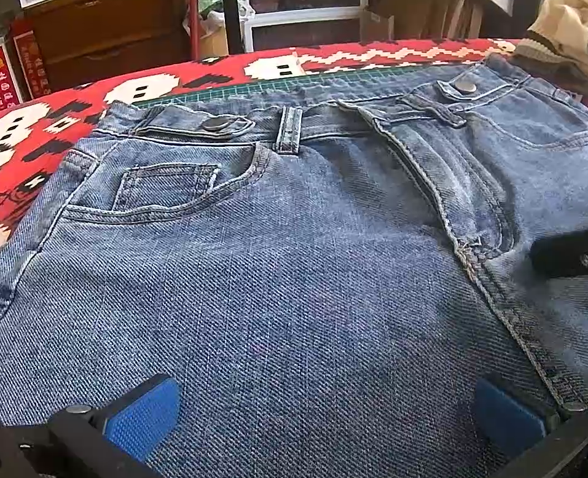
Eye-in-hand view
Query: Give me the range from the camera to the spot at pixel <545, 62>. In centimeters, please.
Result: 35.7 cm
Query: Give me the range from the camera to the spot at pixel <292, 246>. In centimeters, please.
Result: 19.6 cm
Query: Give me the range from the camera to the spot at pixel <421, 11>. In centimeters, please.
Result: 131.0 cm
